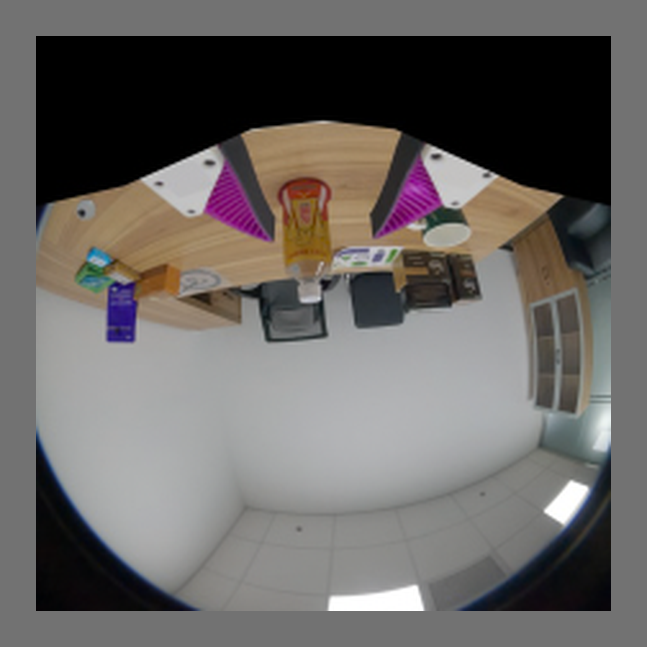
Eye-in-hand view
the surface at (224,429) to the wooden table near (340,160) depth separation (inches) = 60.9
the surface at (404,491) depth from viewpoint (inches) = 61.5
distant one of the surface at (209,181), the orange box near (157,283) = orange box near (157,283)
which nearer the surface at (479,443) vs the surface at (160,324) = surface at (160,324)
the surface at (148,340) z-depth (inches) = 40.9
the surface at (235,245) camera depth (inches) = 18.3
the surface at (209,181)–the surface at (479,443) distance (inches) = 97.8
